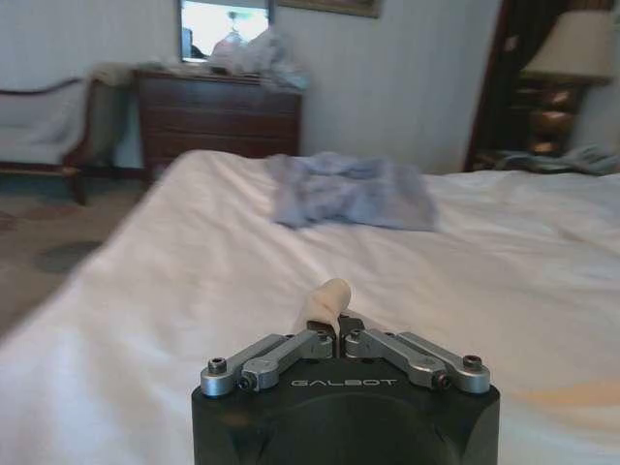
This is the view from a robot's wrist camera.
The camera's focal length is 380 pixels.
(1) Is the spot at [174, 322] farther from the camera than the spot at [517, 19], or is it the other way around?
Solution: spot at [517, 19]
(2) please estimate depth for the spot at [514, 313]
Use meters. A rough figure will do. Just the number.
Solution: 0.6
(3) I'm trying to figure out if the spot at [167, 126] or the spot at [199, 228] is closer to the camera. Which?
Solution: spot at [199, 228]
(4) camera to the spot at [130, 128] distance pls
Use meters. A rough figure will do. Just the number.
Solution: 3.1
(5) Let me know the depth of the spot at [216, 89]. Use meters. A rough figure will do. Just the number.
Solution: 2.6
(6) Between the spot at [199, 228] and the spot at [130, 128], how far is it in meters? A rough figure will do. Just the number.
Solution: 2.8
